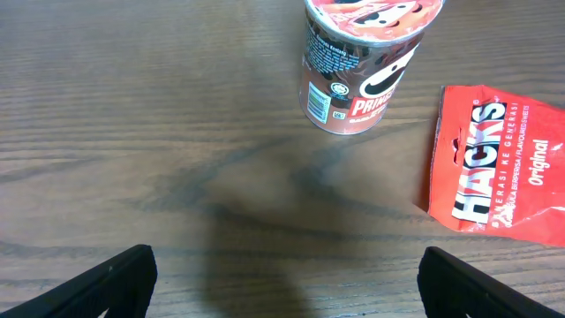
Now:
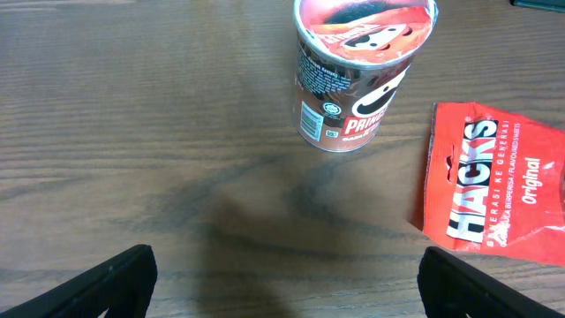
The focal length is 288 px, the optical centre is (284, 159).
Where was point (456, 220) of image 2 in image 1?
[462, 201]
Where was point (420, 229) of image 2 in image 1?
[425, 210]
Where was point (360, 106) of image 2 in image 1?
[368, 86]
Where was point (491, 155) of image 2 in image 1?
[498, 138]
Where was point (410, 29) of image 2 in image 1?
[419, 6]
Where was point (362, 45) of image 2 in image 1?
[371, 22]
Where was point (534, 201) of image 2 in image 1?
[541, 183]
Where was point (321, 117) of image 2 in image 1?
[329, 97]
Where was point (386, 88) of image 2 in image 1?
[394, 67]
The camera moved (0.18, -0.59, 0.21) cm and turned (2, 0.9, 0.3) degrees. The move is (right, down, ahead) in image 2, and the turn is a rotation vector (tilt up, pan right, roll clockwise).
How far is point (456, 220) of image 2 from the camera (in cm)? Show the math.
Match in image 1: (462, 201)
Lens distortion: small
With the camera's turn undone = (462, 201) rotated by (-2, -0.9, -0.3) degrees = (457, 210)
Disparity in y = 210 - 220 = -10 px
Pixels from centre = 210 - 159 = 51 px
Depth = (focal length * move down - pixels from centre * move ahead) / disparity = (288 * (-0.59) - 51 * 0.21) / (-10) = (-169.92 - 10.71) / (-10) = -180.63 / (-10) = 18.1 cm
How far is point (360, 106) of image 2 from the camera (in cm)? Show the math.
Match in image 1: (368, 86)
Lens distortion: small
With the camera's turn undone = (368, 86) rotated by (-2, -0.9, -0.3) degrees = (362, 96)
Disparity in y = 96 - 106 = -10 px
Pixels from centre = 96 - 159 = -63 px
Depth = (focal length * move down - pixels from centre * move ahead) / disparity = (288 * (-0.59) - (-63) * 0.21) / (-10) = (-169.92 - (-13.23)) / (-10) = -156.69 / (-10) = 15.7 cm
